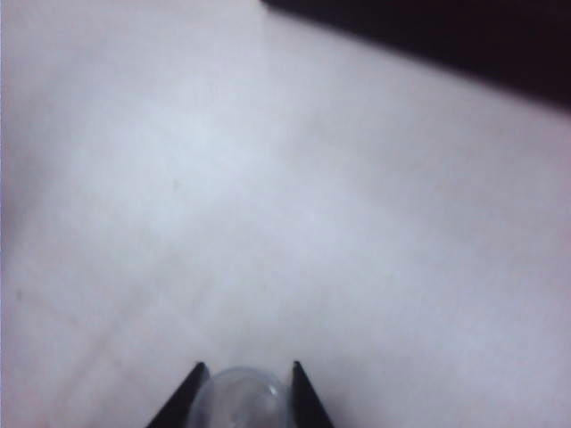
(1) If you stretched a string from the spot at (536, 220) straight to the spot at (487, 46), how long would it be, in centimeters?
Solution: Around 6.0 cm.
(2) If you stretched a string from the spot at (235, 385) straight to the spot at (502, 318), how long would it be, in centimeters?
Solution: Around 7.3 cm.
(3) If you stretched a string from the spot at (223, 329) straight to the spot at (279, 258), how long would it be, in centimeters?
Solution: Around 2.7 cm.
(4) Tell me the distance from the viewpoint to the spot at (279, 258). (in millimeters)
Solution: 128 mm.
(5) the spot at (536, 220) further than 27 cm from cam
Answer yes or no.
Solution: No.
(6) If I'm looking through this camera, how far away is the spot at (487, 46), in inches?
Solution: I'd estimate 5.4 in.
